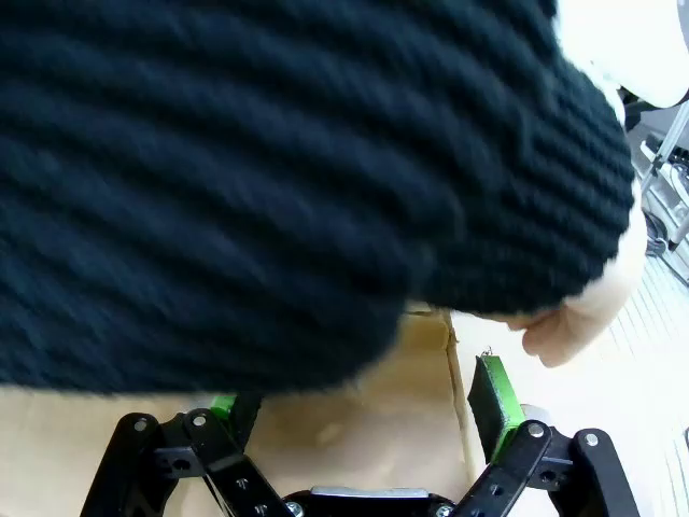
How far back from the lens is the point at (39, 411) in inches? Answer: 8.3 inches.
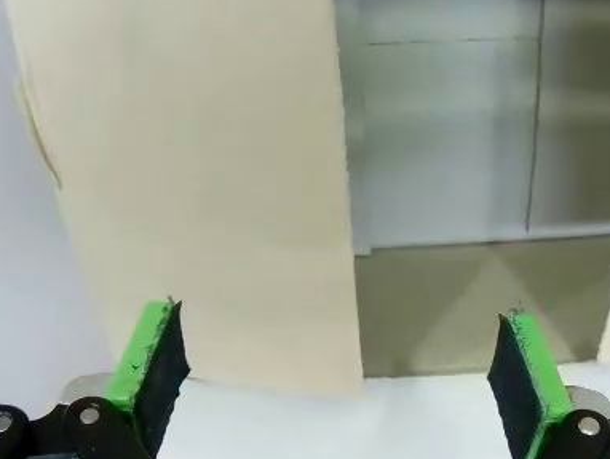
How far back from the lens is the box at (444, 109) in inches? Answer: 11.8 inches.
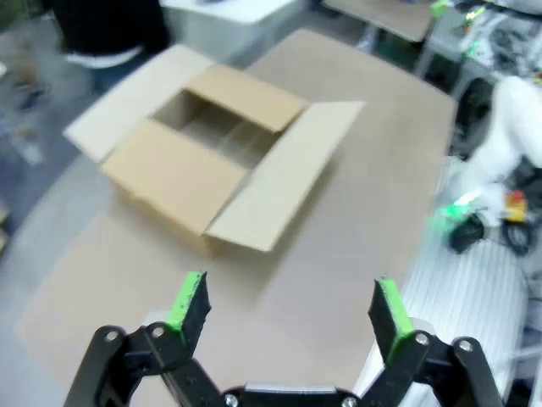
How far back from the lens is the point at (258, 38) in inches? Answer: 86.0 inches.
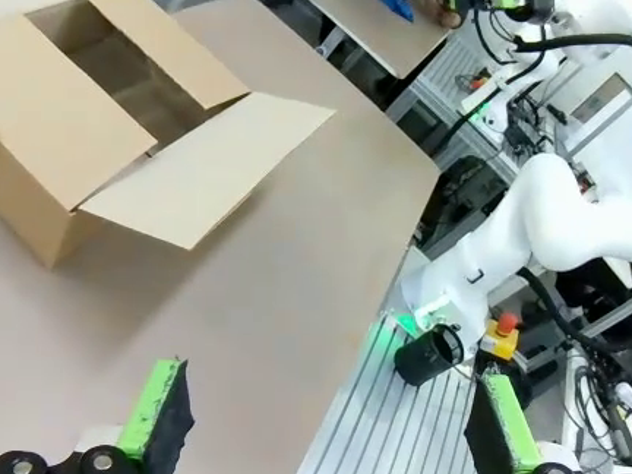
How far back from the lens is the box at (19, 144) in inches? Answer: 17.2 inches.
